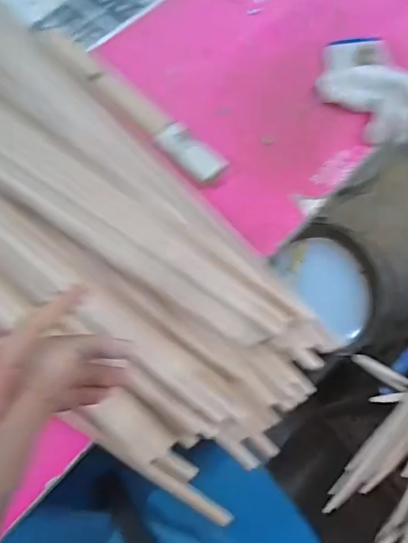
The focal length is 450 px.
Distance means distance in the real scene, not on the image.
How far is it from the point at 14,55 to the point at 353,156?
422mm

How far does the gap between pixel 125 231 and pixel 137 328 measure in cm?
10.1

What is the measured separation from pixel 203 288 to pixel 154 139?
0.188 meters

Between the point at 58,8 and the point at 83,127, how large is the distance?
0.210m

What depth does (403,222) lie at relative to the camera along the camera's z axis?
4.041 ft

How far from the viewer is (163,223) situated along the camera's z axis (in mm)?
463

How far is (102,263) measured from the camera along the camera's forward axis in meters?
0.449

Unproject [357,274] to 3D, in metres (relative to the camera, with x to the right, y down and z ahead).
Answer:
(0.341, 0.005, 1.009)

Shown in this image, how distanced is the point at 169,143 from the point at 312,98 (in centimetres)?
17.9

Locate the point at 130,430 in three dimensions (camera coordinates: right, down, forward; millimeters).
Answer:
(-62, 133, 391)

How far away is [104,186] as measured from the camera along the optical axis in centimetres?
48.0

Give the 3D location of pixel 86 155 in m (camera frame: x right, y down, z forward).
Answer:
(-0.128, -0.128, 0.495)

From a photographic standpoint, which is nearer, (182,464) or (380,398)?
(182,464)

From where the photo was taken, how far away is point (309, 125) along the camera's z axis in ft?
1.694

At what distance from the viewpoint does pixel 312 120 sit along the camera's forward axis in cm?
51.9

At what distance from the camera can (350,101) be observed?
52.1 centimetres

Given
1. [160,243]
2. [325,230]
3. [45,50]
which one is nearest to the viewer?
[160,243]

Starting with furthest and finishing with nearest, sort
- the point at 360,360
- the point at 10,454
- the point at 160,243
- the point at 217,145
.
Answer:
the point at 360,360, the point at 217,145, the point at 160,243, the point at 10,454

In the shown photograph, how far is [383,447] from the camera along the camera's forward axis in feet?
2.029

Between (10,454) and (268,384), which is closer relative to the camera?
(10,454)

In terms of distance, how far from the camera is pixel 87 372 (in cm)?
32.2

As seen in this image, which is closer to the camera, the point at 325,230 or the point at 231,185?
the point at 231,185

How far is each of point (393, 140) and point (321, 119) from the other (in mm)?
97
